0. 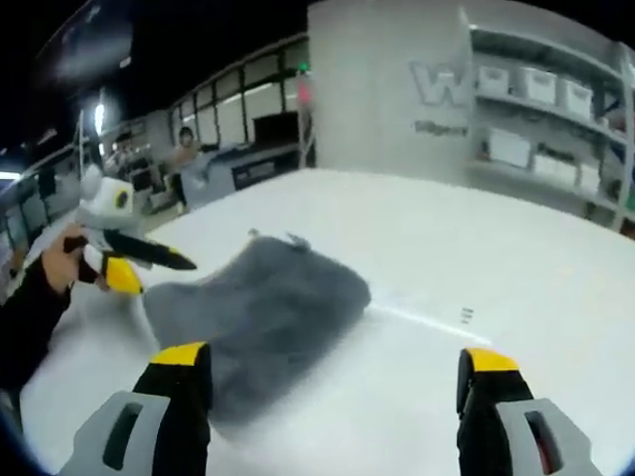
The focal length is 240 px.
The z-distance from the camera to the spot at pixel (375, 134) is 92.8 in.
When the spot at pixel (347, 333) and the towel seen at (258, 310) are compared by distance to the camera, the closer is the towel seen at (258, 310).
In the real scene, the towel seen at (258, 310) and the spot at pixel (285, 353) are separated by 1.6 in, point to point.
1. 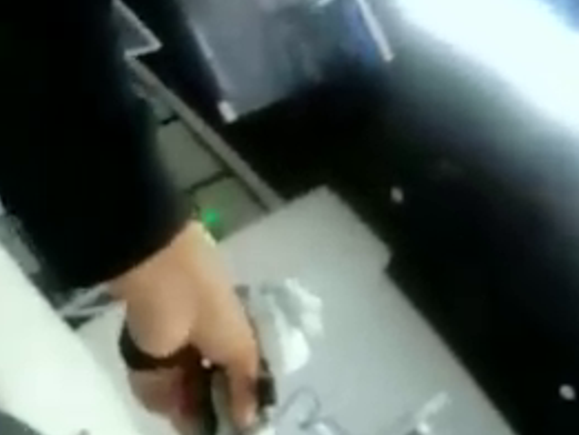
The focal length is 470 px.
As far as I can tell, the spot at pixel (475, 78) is 102.3 in from the camera.
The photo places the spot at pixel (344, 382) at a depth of 120.9 in.
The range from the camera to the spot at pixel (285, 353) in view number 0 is 6.5 in.
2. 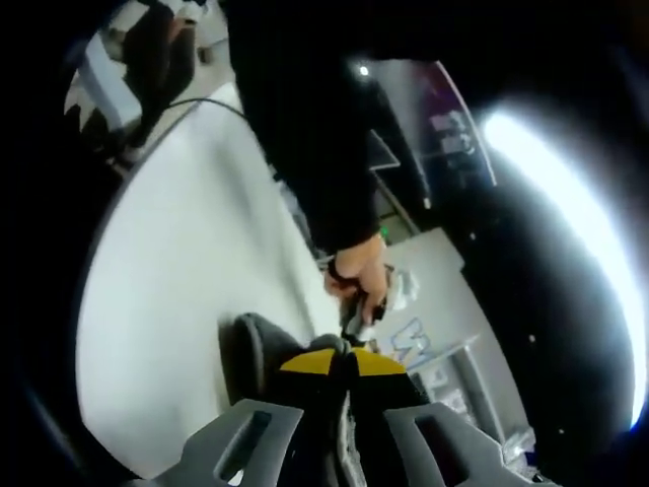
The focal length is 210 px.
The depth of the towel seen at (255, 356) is 4.4 in.
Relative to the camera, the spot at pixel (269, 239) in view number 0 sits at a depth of 10.8 in.
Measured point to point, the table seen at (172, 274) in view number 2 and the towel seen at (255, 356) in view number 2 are 2.7 in apart.
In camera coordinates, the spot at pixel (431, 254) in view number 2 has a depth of 128.8 in.
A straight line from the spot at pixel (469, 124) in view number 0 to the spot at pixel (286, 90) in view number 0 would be 108.4 in long.
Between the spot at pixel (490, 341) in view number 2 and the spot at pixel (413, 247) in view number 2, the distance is 79.6 in.
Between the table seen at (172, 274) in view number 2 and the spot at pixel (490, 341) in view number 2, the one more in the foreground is the table seen at (172, 274) in view number 2.
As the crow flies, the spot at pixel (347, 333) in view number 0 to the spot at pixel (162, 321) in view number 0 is 7.0 in.
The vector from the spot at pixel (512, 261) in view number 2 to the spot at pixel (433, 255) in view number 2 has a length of 52.7 in.
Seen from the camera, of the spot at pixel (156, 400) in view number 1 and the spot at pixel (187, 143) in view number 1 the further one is the spot at pixel (187, 143) in view number 1.
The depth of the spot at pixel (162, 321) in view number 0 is 6.6 in.
